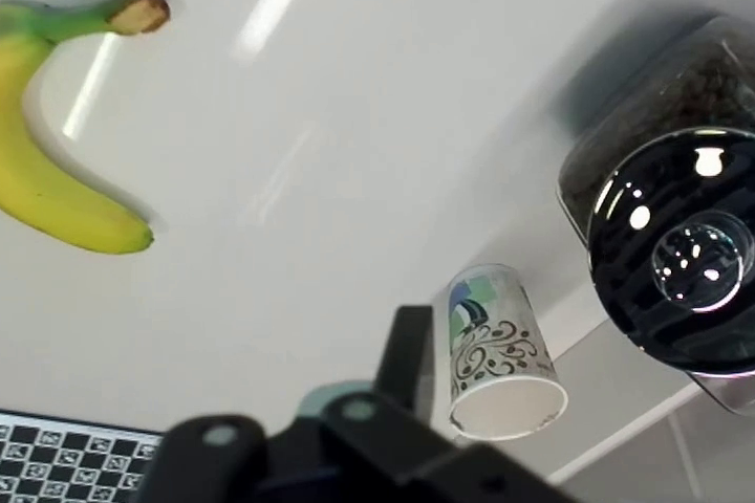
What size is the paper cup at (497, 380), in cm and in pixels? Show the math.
Real size ≈ 13.0 cm
Endpoints: (456, 278), (520, 436)
Size in pixels = √((520 - 456)² + (436 - 278)²) = 170 px
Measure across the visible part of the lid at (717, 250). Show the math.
Real size ≈ 12.3 cm
Endpoints: (705, 128), (731, 376)
Size in pixels = √((731 - 705)² + (376 - 128)²) = 249 px
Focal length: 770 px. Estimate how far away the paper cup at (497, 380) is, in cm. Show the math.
Depth = focal length × real size / size in pixels = 770 × 13.0 / 170 = 58.9 cm
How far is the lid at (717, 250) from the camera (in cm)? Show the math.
Depth = focal length × real size / size in pixels = 770 × 12.3 / 249 = 38.0 cm
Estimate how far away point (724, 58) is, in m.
0.398
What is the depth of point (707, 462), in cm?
58.0
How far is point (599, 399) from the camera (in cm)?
67.0
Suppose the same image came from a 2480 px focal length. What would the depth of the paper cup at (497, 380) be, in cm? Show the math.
Depth = focal length × real size / size in pixels = 2480 × 13.0 / 170 = 189.6 cm
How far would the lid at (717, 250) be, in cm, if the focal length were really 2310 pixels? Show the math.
Depth = focal length × real size / size in pixels = 2310 × 12.3 / 249 = 114.1 cm
